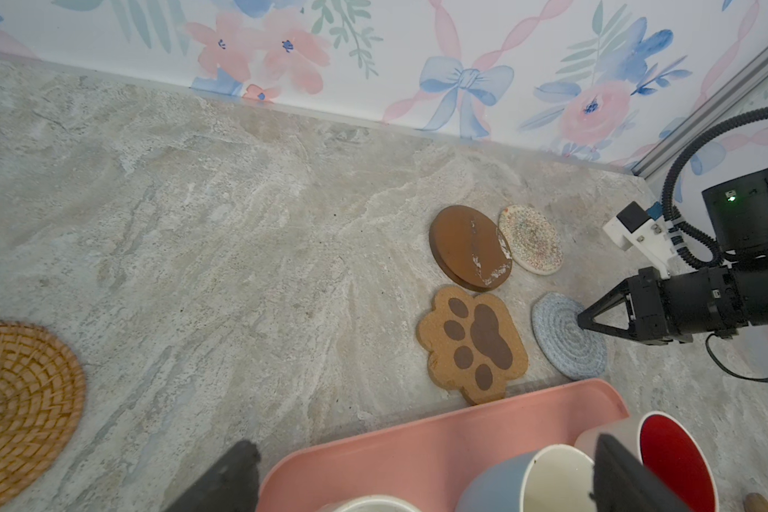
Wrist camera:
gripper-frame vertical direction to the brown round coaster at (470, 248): down
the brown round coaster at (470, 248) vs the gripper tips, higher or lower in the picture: higher
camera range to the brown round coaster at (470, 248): 428 mm
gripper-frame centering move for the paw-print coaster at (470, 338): right 49 mm / down 157 mm
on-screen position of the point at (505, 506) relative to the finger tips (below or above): below
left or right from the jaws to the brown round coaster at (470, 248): right
